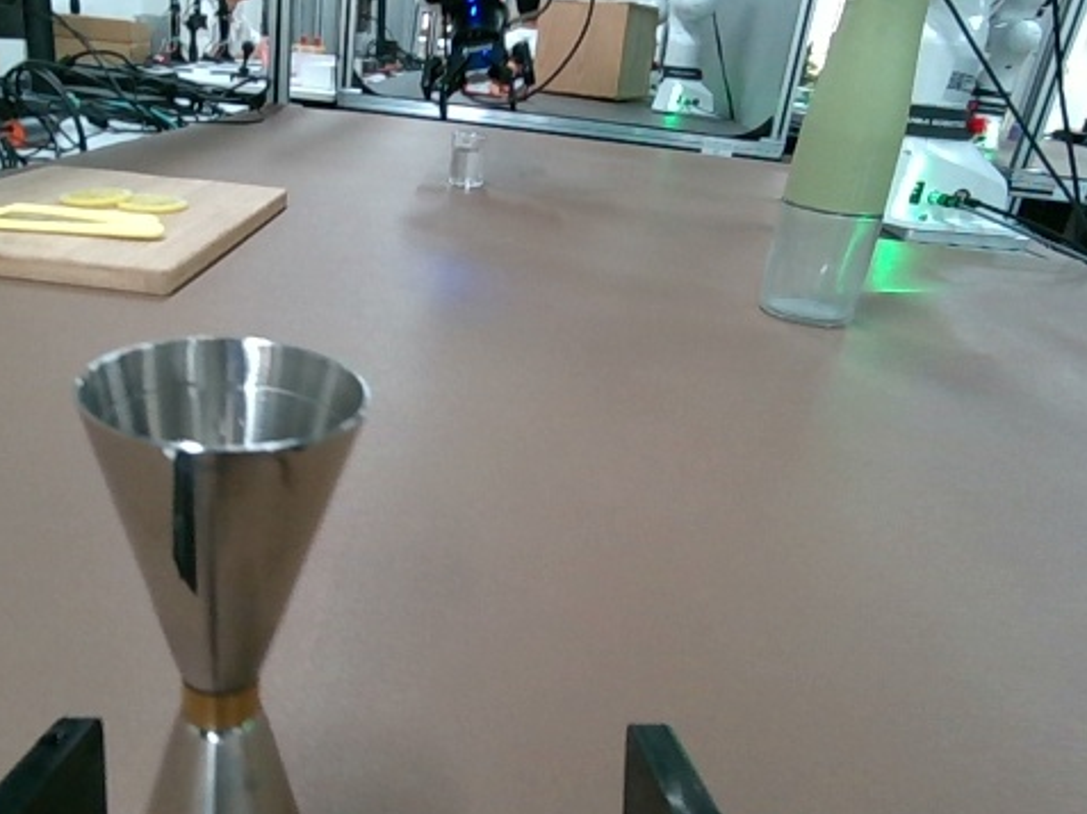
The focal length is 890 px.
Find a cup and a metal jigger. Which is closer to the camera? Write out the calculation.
Cup: at (819, 258), depth: about 64.2 cm
Metal jigger: at (206, 500), depth: about 12.9 cm
Compare the depths: 12.9 < 64.2
Closer: metal jigger
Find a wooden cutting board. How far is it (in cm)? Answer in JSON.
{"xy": [226, 213], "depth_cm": 73.3}
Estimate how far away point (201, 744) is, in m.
0.163
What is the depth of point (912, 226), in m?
1.063
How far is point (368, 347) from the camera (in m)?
0.512
